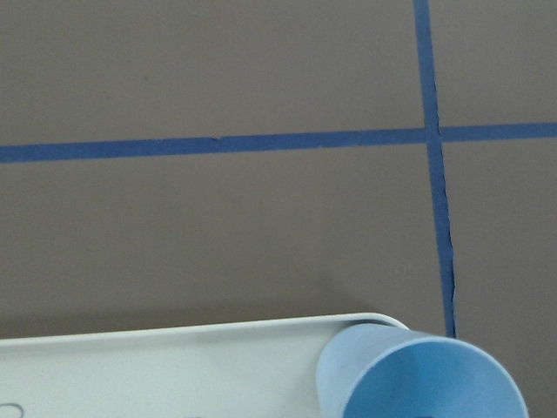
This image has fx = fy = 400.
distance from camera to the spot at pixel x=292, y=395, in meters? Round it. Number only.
0.23
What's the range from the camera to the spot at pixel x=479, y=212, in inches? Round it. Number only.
10
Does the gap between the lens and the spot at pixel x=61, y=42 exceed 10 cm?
yep
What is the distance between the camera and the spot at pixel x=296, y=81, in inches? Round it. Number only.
10
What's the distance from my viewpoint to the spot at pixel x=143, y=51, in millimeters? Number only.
237
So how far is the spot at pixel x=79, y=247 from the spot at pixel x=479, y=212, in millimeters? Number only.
237
